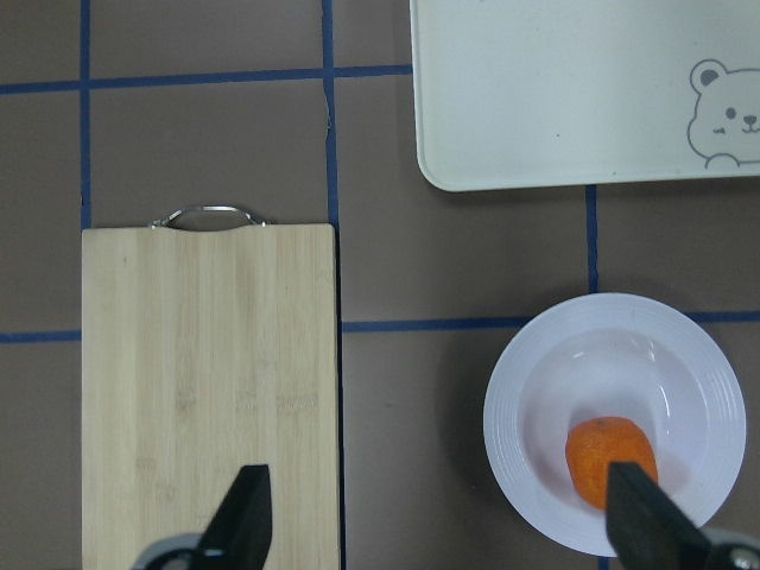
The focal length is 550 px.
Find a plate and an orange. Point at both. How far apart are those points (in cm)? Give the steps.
Plate: at (597, 355), depth ≈ 50.0 cm
Orange: at (600, 442), depth ≈ 45.5 cm
Offset across the image ≈ 6.8 cm
Depth offset = 50.0 − 45.5 = 4.5 cm
Total distance = √(offset across the image² + depth offset²) = √(6.8² + 4.5²) = 8.2 cm
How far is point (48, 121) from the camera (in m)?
0.554
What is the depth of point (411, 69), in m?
0.530
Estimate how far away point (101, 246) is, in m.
0.541
